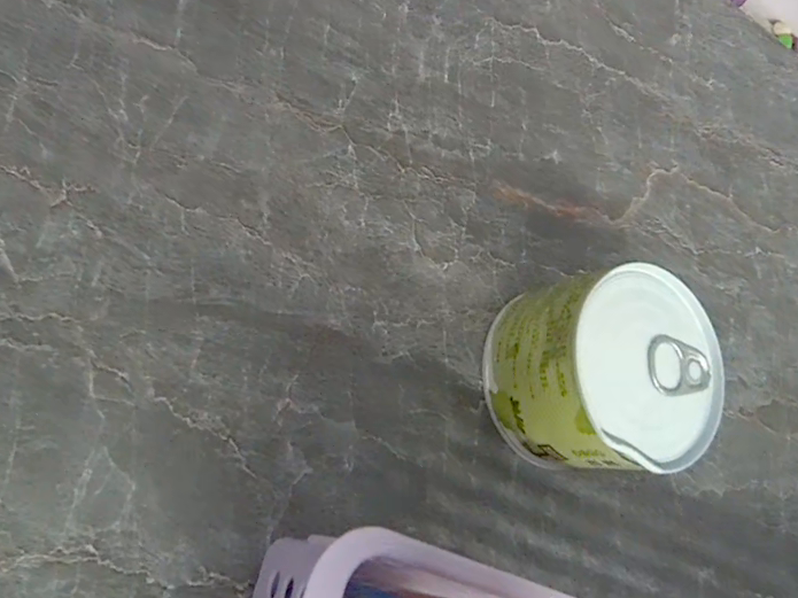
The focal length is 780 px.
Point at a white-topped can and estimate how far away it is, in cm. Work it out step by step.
Position in the image: (601, 352)
Edges: (483, 368), (722, 368)
Apparent size = 722 − 483 = 239 px
Actual size ≈ 9.5 cm
Depth = focal length × actual size / apparent size = 780 × 9.5 / 239 = 31.0 cm
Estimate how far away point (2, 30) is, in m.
0.283
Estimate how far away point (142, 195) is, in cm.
29.1
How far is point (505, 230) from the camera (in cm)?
36.0
